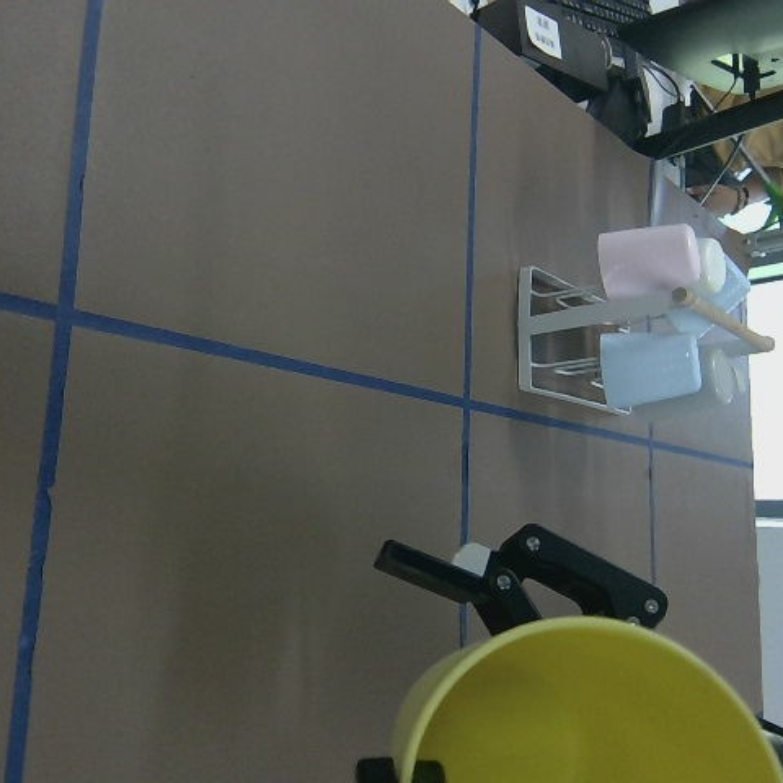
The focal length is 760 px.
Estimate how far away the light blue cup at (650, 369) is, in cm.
71.5
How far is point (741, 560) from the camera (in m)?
1.198
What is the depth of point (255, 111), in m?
0.563
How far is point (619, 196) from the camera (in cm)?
98.9
